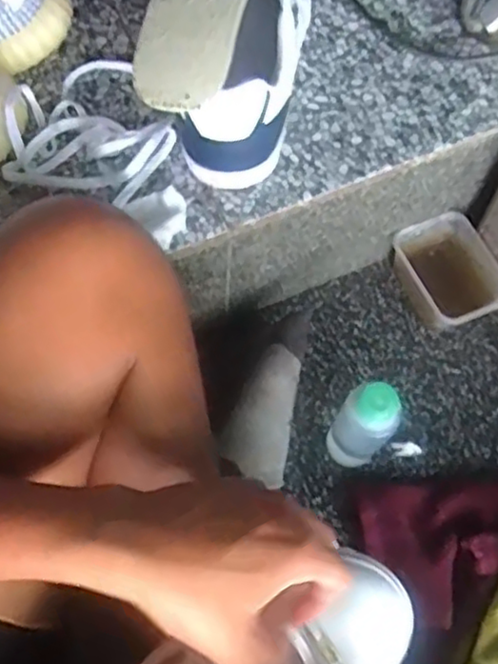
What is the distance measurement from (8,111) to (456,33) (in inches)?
15.79

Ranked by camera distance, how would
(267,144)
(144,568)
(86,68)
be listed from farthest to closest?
1. (86,68)
2. (267,144)
3. (144,568)

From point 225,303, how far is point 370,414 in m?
0.19

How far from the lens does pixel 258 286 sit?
2.127 ft

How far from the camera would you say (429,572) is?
0.59m

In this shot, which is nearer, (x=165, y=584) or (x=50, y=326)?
(x=165, y=584)

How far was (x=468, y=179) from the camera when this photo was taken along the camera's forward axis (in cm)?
64.6

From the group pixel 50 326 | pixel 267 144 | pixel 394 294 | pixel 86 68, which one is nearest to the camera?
pixel 50 326

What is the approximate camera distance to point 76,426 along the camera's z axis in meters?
0.41

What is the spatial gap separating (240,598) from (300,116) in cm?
39.0

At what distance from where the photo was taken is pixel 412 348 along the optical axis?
2.281 feet

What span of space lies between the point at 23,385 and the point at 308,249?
30.9 cm

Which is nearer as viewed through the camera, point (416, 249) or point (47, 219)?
point (47, 219)

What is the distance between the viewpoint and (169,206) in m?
0.52

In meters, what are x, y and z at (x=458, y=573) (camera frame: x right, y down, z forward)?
(0.171, 0.197, 0.593)

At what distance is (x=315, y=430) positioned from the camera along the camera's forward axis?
0.66 metres

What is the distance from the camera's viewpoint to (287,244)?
0.59 metres

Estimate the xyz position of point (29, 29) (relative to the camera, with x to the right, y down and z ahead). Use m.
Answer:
(-0.183, -0.252, 0.547)

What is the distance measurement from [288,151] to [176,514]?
0.32 meters

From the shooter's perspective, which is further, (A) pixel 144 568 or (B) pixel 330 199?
(B) pixel 330 199

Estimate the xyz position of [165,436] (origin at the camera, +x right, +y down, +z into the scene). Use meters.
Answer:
(-0.054, 0.066, 0.438)

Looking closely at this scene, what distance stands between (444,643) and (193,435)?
29.2 centimetres

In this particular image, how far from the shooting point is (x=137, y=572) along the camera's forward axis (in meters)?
0.34
